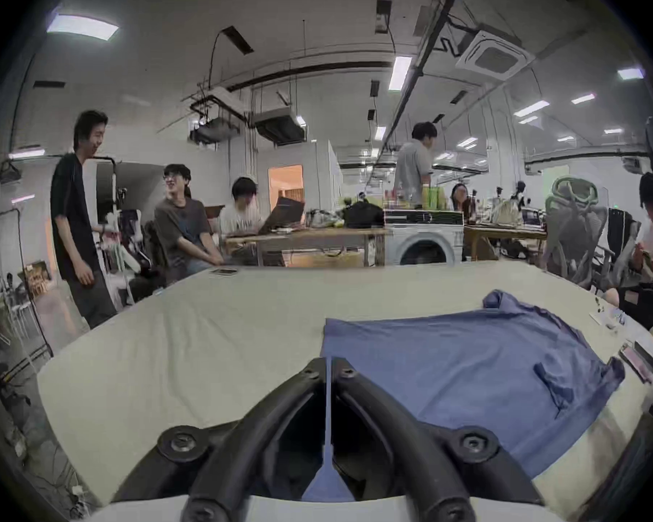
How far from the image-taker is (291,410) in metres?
0.065

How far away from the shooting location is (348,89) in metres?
5.148

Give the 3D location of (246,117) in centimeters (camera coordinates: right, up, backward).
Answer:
(-218.3, 395.6, -449.6)

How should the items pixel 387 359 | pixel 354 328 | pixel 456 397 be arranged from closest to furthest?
pixel 456 397, pixel 387 359, pixel 354 328

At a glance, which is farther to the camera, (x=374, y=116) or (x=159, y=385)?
(x=374, y=116)

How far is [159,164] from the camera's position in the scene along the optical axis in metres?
3.145

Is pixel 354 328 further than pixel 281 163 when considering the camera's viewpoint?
No

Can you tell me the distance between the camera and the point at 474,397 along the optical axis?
8.83 inches

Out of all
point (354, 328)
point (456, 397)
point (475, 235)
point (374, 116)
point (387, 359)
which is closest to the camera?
point (456, 397)

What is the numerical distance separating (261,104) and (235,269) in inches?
251.21

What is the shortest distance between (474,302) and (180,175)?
1814 mm

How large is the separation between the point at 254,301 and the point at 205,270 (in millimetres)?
613

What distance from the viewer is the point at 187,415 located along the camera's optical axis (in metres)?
0.206

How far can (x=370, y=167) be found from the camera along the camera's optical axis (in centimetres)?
739.7

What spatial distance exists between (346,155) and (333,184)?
6.006 ft

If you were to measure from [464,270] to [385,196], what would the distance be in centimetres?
98.3

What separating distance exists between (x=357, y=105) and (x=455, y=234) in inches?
293.08

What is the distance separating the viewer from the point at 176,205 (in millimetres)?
1184

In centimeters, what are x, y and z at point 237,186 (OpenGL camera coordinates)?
(-74.1, 62.7, -155.0)

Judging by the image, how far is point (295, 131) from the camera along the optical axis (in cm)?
494.4

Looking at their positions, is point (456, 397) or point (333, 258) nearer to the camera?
point (456, 397)

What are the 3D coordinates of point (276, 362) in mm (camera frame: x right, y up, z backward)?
(-96, -193, -354)

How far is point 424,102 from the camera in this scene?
5.475m
